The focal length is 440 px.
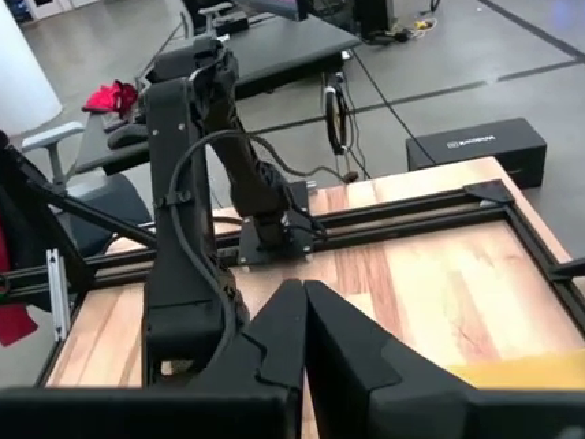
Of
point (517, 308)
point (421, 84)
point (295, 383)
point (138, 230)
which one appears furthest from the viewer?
point (421, 84)

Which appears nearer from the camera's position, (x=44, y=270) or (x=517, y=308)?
(x=517, y=308)

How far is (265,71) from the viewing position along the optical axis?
1107 millimetres

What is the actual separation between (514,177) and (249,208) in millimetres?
1791

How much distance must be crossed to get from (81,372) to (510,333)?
593 mm

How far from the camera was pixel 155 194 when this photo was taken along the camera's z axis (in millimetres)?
358

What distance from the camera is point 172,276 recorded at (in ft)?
1.101

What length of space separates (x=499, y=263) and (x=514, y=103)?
2.462 metres

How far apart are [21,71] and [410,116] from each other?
320.4 centimetres

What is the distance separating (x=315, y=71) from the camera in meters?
1.138

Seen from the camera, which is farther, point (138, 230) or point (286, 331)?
point (138, 230)

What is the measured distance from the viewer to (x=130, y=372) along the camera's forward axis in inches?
24.55

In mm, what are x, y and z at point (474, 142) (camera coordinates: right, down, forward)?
(846, -356, 2131)

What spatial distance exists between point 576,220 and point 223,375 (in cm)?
218.1

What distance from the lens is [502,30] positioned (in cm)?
364.6

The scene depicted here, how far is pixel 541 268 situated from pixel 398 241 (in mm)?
201

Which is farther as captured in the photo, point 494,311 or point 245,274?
point 245,274

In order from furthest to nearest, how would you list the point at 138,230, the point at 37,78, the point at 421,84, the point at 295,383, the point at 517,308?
1. the point at 37,78
2. the point at 421,84
3. the point at 138,230
4. the point at 517,308
5. the point at 295,383

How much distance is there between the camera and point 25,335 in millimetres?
1282

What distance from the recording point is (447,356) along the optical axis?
549 mm

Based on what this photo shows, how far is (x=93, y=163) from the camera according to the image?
3.576 ft

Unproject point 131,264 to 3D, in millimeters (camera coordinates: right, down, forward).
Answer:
(-299, 84, 805)

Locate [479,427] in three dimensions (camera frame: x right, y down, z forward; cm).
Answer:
(1.5, 1.6, 3.6)
